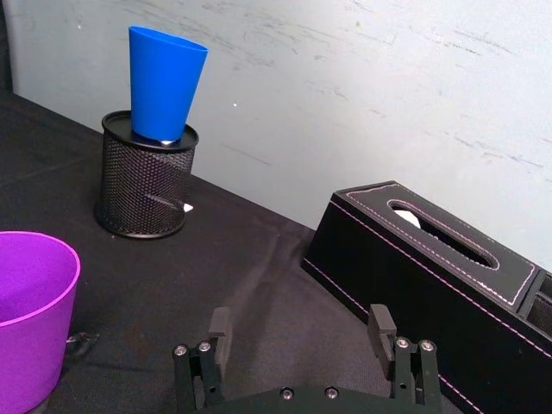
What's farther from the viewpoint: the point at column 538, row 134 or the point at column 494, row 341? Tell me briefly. The more distant is the point at column 538, row 134.
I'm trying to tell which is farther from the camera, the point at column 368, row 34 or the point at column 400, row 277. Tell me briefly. The point at column 368, row 34, it's more distant.
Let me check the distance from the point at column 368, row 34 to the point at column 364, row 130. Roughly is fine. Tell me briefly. Approximately 163 mm.
